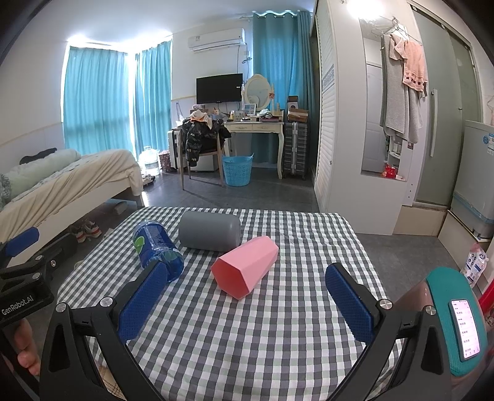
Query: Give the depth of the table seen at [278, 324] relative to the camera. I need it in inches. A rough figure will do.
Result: The camera is 8 inches from the table seen at [278, 324].
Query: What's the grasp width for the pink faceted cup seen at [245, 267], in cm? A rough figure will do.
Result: Close to 6 centimeters.
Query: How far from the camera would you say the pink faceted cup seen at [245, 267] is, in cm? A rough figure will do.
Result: 23 centimeters.
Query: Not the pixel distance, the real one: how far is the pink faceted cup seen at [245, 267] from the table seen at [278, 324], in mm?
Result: Approximately 88 millimeters.
